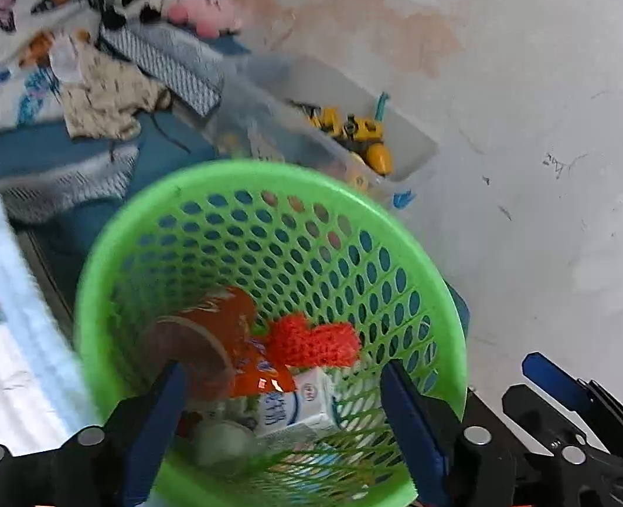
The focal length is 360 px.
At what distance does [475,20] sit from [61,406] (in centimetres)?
87.5

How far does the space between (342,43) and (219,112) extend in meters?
0.352

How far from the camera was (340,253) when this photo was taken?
1.107 feet

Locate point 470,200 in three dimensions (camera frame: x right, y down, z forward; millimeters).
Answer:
(374, -127, 785)

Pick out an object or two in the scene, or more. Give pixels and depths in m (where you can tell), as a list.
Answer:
- white carton (293, 406): 0.332 m
- green mesh basket (118, 250)
- red net ball (317, 341)
- red cup (217, 333): 0.272 m

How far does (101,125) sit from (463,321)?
99.9cm

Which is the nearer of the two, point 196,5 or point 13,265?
point 13,265

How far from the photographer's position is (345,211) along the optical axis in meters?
0.311

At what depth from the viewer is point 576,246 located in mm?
667

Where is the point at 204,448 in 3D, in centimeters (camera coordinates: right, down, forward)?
(-10.2, 19.0, 30.5)

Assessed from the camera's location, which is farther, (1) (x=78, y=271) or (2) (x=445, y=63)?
(2) (x=445, y=63)

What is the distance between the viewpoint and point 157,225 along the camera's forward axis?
0.784 feet

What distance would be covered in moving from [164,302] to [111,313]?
0.127 m

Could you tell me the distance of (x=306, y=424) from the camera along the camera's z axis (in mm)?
316

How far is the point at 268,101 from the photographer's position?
594 millimetres

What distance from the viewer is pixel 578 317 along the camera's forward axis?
0.716 meters

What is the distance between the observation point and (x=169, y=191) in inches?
9.24

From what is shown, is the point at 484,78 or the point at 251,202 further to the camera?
the point at 484,78
